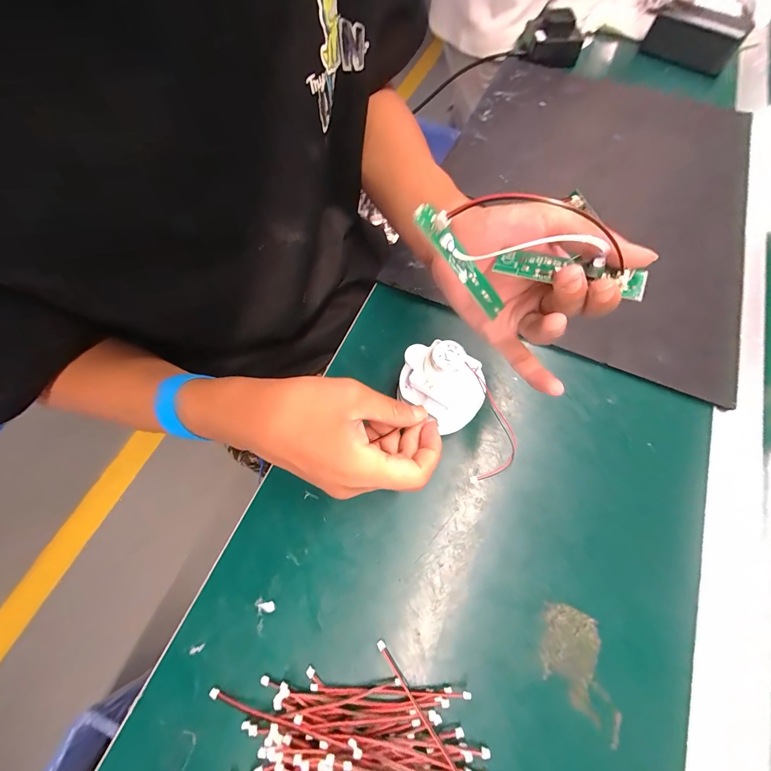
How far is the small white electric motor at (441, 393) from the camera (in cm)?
26.5
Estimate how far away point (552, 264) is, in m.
0.20
